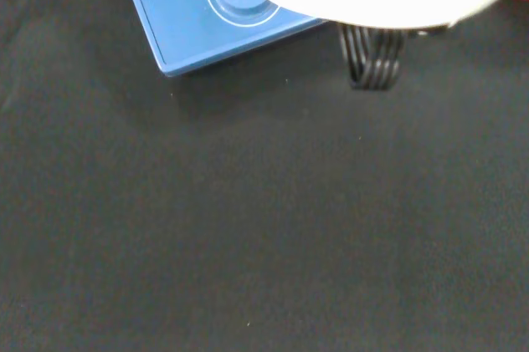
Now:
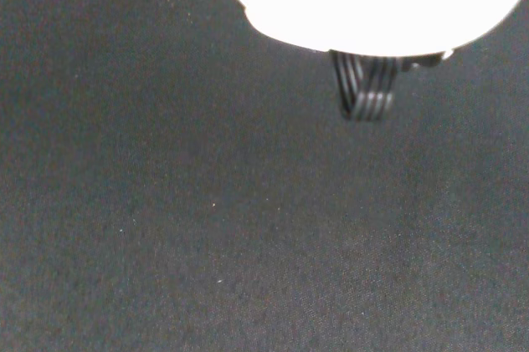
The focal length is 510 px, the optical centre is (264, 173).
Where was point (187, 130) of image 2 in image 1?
[218, 267]
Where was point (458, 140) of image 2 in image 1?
[433, 245]
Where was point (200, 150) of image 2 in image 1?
[229, 281]
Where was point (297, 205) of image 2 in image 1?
[312, 316]
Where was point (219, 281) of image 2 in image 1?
out of view
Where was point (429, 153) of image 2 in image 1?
[412, 259]
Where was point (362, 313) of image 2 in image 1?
out of view
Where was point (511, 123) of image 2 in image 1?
[473, 226]
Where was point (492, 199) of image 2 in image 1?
[473, 291]
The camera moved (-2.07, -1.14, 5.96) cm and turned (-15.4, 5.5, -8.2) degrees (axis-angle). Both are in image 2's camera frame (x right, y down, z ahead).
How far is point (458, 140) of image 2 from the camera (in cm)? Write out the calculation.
Match in image 1: (433, 245)
Lens distortion: small
Corrected for the turn = (433, 245) rotated by (15.4, -5.5, 8.2) degrees = (377, 127)
Disparity in x = 377 − 458 = -81 px
Pixels from centre = 377 − 264 = 113 px
Depth = (focal length × move right − pixels from centre × move ahead) / disparity = (510 × (-2.07) − 113 × 5.96) / (-81) = (-1055.7 − 673.48) / (-81) = -1729.18 / (-81) = 21.3 cm
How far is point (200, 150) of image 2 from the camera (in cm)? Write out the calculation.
Match in image 1: (229, 281)
Lens distortion: small
Corrected for the turn = (229, 281) rotated by (15.4, -5.5, 8.2) degrees = (175, 134)
Disparity in x = 175 − 200 = -25 px
Pixels from centre = 175 − 264 = -89 px
Depth = (focal length × move right − pixels from centre × move ahead) / disparity = (510 × (-2.07) − (-89) × 5.96) / (-25) = (-1055.7 − (-530.44)) / (-25) = -525.26 / (-25) = 21.0 cm
